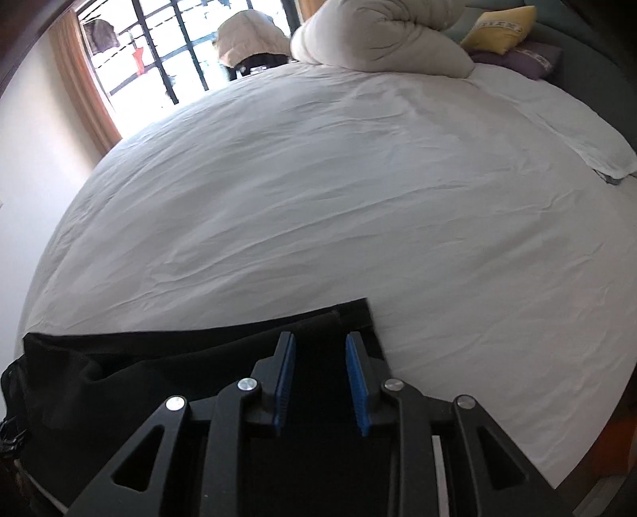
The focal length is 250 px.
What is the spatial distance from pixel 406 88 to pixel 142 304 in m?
0.631

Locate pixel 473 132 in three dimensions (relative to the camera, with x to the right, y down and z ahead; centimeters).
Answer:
(24.0, -21.8, 27.9)

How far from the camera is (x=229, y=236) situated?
0.206 meters

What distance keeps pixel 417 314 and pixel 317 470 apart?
4.21 inches

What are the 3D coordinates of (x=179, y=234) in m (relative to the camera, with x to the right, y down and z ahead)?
(-0.142, -0.041, 0.225)

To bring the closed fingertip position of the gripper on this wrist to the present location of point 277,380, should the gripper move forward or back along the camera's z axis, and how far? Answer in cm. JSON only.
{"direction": "back", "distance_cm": 4.8}

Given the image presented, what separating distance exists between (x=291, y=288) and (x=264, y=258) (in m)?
0.036

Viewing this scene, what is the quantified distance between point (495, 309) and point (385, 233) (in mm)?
99

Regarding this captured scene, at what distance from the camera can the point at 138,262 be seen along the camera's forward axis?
0.696ft

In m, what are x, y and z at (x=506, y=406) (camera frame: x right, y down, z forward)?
(0.110, 0.077, 0.097)

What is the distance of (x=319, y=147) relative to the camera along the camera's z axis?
0.918 feet

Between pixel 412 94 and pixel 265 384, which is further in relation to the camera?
pixel 412 94

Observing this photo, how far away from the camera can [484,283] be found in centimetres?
14.4

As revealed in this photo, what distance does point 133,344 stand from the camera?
0.153 metres

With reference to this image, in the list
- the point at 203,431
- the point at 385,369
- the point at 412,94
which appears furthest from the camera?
the point at 412,94

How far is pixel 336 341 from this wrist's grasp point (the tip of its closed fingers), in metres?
0.013

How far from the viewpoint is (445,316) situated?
137 mm

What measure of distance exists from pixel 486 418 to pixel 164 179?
1.469 ft

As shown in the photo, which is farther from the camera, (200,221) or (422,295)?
(200,221)

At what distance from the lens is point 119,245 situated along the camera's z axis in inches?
9.52

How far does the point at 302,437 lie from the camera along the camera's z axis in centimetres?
11.1

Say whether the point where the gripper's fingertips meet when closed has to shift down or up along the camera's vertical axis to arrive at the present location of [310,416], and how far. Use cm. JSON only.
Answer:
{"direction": "down", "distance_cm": 4.0}

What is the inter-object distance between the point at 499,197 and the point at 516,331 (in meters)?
0.144

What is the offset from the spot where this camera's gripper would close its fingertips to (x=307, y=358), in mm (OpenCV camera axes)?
(-7, 11, 6)

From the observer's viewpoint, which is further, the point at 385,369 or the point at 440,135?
the point at 440,135

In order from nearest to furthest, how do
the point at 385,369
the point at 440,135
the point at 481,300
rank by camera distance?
the point at 385,369 → the point at 481,300 → the point at 440,135

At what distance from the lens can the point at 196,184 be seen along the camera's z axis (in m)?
0.281
